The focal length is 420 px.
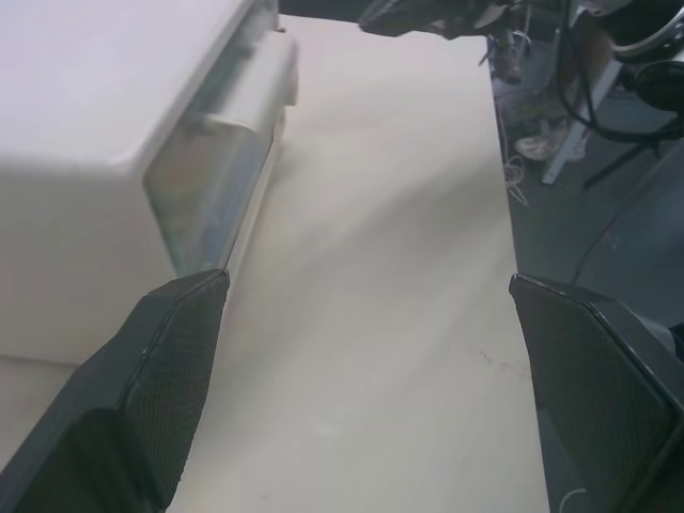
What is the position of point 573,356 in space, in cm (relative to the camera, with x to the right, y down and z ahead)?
(4.2, 1.8, 7.5)

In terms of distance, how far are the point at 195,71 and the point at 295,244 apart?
0.198 meters

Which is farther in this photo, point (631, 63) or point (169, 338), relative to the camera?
point (631, 63)

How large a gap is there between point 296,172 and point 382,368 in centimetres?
22.3

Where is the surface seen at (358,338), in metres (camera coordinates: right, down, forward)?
(0.012, 0.059, 0.312)

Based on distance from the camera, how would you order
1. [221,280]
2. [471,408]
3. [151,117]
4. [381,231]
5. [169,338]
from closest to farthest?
[169,338] → [221,280] → [151,117] → [471,408] → [381,231]

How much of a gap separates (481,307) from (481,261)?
1.92 inches

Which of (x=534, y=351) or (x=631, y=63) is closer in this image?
(x=534, y=351)

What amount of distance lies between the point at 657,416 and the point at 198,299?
3.05 inches

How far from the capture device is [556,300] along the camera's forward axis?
8.2cm

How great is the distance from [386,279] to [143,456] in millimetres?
294

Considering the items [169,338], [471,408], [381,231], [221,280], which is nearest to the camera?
[169,338]

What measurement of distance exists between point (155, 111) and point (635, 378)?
165 mm

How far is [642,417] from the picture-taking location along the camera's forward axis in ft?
0.199

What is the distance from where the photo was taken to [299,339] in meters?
0.309

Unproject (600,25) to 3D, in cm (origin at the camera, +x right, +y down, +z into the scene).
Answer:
(21.0, -19.0, 33.8)

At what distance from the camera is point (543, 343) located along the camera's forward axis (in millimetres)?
86

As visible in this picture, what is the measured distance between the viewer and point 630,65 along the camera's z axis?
351 mm

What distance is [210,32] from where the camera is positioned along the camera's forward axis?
8.12 inches

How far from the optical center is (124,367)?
6.1 cm

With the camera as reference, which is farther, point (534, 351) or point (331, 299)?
point (331, 299)

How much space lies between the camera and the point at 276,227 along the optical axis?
0.378 meters

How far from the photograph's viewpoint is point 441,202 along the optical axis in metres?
0.412
